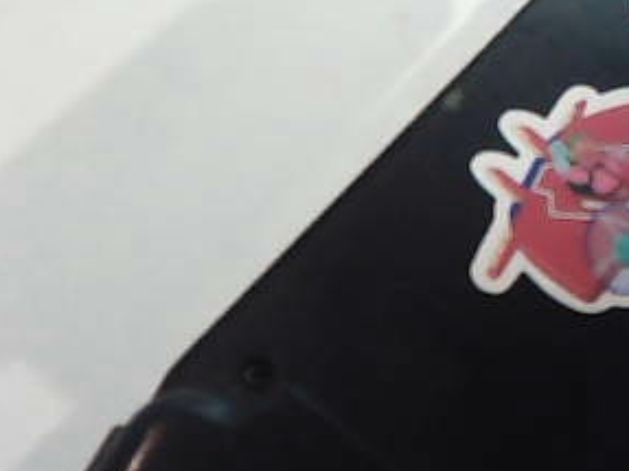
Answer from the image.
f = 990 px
Is the gap between the camera and the surface at (12, 377) smaller than 80 mm?
Answer: No.
Is it the case that the surface at (51, 16) lies farther from the camera than the surface at (266, 386)?
Answer: Yes.
Say the depth of the surface at (538, 270).
Answer: Roughly 139 mm.
How far away does the surface at (244, 143) sit from the point where this was shot?
Answer: Roughly 174 mm.
Could you tell me how far apart the surface at (507, 64) and the surface at (244, 143) really are?
Answer: Roughly 48 mm.
the camera and the surface at (507, 64) more than 90 mm apart?
Answer: Yes.
